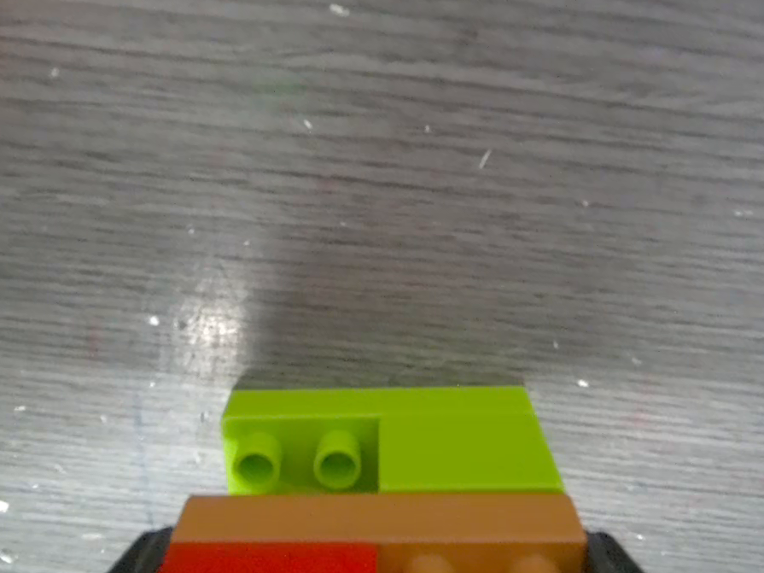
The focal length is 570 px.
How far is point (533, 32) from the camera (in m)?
0.099
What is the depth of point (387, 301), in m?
0.115
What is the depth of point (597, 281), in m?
0.113
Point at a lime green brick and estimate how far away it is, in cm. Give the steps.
Pixel: (305, 440)
Edges: (225, 442), (544, 438)
Apparent span = sqrt((544 - 225)^2 + (442 - 438)^2) = 319 px
True span ≈ 5.8 cm
Depth = focal length * true span / apparent span = 570 * 5.8 / 319 = 10.4 cm
